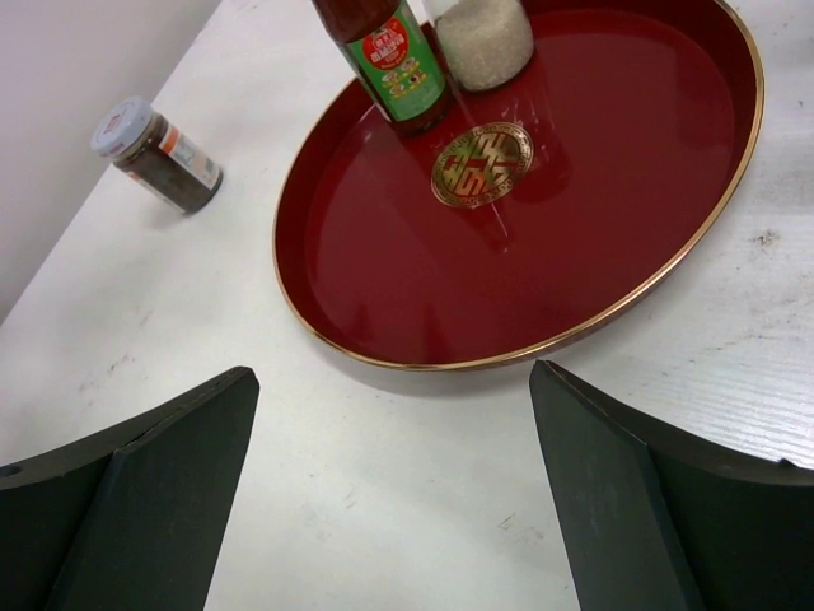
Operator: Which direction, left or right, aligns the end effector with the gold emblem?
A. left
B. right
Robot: B.
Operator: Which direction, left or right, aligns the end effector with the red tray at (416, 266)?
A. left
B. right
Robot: B.
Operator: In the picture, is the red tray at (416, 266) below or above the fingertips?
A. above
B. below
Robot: A.
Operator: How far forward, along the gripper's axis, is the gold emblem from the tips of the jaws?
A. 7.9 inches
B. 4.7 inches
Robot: A.
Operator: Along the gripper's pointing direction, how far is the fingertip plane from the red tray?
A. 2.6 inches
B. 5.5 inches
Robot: B.
